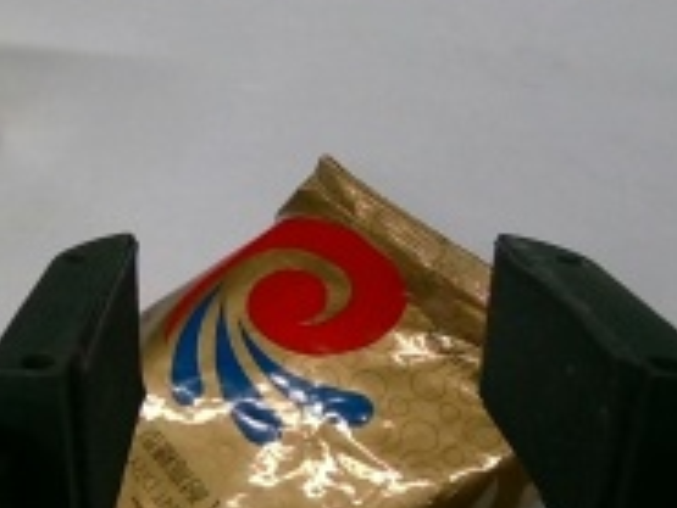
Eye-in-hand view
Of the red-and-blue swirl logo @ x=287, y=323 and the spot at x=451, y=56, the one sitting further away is the spot at x=451, y=56.
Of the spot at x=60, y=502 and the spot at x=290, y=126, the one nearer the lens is the spot at x=60, y=502.
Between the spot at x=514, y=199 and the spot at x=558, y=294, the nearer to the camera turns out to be the spot at x=558, y=294.
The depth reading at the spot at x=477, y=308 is 16.9cm.
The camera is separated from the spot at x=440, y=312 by 16.7cm.
